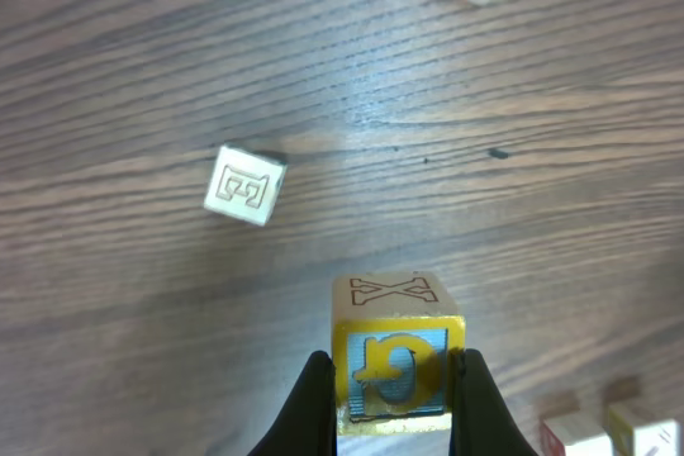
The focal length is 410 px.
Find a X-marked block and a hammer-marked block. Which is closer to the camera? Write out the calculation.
X-marked block: at (247, 175), depth: about 19.2 cm
Hammer-marked block: at (399, 323), depth: about 8.9 cm
Comparison: 8.9 < 19.2
Closer: hammer-marked block
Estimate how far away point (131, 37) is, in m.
0.200
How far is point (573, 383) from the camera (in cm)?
28.0
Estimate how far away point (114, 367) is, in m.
0.226
